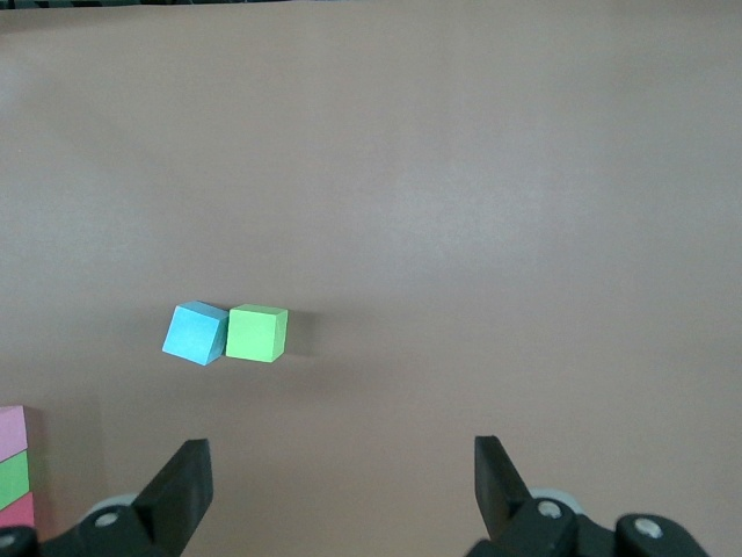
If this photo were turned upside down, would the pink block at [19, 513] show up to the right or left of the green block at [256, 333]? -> Right.
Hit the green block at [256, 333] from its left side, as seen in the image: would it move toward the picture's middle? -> Yes.
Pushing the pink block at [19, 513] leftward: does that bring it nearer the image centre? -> No.
